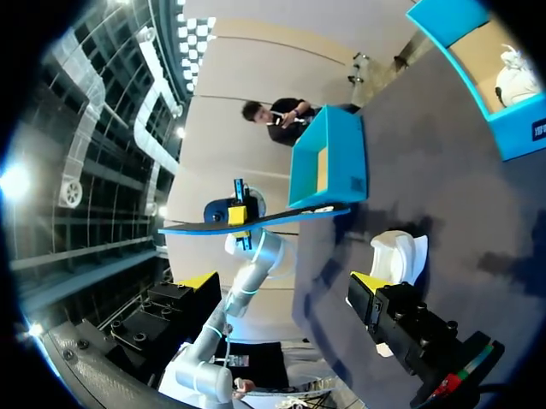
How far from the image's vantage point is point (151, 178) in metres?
4.846

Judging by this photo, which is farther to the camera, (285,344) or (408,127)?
(285,344)

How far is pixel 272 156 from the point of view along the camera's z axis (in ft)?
6.452

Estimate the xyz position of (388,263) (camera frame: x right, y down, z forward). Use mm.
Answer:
(246, 127, 312)

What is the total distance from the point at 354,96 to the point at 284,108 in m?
1.025

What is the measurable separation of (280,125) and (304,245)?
1124mm

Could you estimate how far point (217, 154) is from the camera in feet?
6.087

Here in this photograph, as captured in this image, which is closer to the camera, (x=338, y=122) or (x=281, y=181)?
(x=338, y=122)

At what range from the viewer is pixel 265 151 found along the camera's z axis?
6.373 feet

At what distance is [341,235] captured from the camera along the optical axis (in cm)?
60.4

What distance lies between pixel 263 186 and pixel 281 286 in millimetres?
1223

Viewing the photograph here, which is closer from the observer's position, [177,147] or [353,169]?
[353,169]

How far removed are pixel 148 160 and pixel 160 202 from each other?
1.517m

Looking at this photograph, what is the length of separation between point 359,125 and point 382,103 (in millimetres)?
120

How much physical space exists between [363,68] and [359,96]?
0.446m

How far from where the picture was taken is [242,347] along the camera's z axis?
83.6cm

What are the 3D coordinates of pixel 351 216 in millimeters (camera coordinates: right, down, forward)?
(258, 37, 555)

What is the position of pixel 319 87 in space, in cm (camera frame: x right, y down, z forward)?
(52.9, -140.2, 177.4)

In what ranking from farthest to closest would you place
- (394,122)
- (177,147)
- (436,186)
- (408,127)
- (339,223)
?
(177,147)
(339,223)
(394,122)
(408,127)
(436,186)

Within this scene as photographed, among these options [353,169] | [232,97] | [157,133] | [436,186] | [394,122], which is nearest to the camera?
[436,186]

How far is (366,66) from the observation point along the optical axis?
1480mm

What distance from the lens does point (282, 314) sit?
6.517 feet

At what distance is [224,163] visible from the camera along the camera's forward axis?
189.3 centimetres
